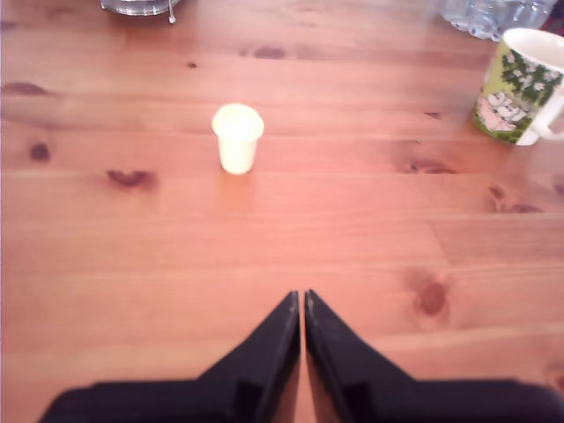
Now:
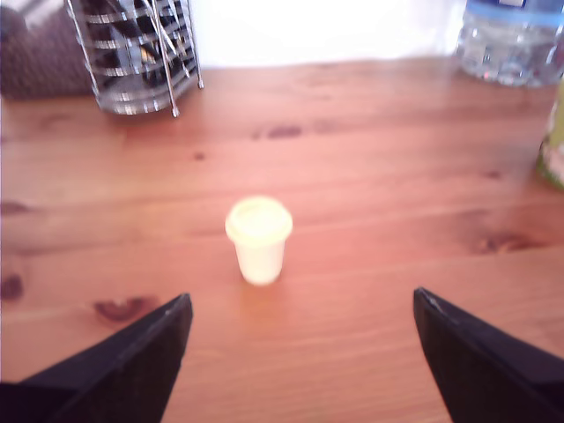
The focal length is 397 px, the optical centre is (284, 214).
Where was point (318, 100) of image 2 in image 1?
[305, 26]
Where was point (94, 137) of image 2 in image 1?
[97, 34]
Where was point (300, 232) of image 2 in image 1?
[271, 139]
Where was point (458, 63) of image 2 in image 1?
[439, 8]
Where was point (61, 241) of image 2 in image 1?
[76, 122]
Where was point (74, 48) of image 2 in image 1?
out of view
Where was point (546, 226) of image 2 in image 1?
[461, 159]
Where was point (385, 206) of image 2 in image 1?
[342, 128]
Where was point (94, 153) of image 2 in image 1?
[98, 49]
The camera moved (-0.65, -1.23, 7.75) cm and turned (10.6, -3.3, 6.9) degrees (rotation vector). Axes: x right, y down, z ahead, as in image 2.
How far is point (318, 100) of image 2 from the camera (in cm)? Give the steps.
Same point in image 1: (305, 26)
Lens distortion: small
Corrected for the turn = (305, 26) rotated by (-10.6, 3.3, -6.9) degrees = (309, 107)
Disparity in x = 309 - 318 = -9 px, too small to triangulate
Estimated depth ≈ 47.3 cm
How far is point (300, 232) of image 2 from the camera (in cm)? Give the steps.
Same point in image 1: (271, 139)
Lens distortion: small
Corrected for the turn = (271, 139) rotated by (-10.6, 3.3, -6.9) degrees = (290, 214)
Disparity in y = 214 - 232 = -18 px
Pixels from centre = 214 - 214 = 0 px
Depth = (focal length * move down - pixels from centre * move ahead) / disparity = (397 * (-1.23) - 0 * 7.75) / (-18) = (-488.31 - 0) / (-18) = -488.31 / (-18) = 27.1 cm
